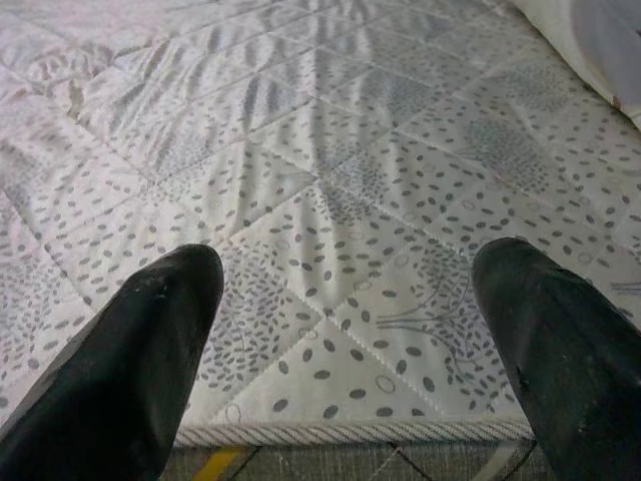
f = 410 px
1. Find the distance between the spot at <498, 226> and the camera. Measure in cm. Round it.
29 cm
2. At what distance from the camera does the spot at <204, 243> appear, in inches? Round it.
12 in
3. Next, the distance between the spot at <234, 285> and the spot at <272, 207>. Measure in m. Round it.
0.08 m
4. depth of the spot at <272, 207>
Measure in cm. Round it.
32 cm
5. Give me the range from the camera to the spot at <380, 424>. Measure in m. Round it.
0.21 m
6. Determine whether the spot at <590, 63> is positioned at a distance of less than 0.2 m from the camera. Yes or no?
no
